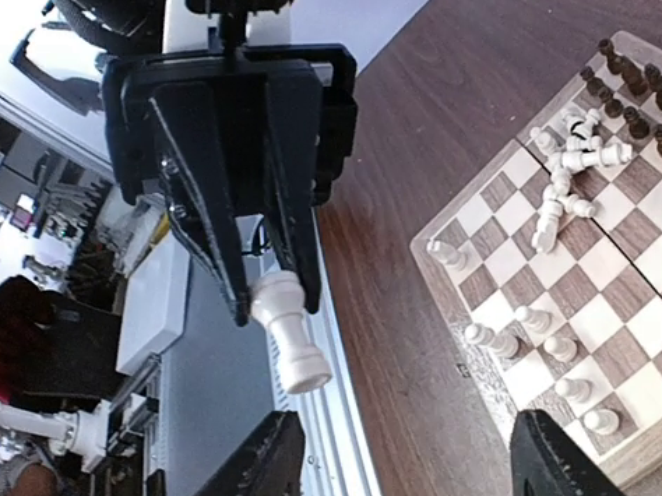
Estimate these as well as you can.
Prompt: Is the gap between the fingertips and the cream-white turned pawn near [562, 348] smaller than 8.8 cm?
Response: no

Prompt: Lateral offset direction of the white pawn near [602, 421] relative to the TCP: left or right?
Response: right

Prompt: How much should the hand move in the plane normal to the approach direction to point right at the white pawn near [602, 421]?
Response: 4.6 in to the right and 5.4 in down

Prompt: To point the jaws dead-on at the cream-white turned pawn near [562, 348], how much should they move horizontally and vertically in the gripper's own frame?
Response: 4.0 in to the right and 4.7 in down

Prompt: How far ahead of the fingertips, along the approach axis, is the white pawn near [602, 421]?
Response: 3.9 in

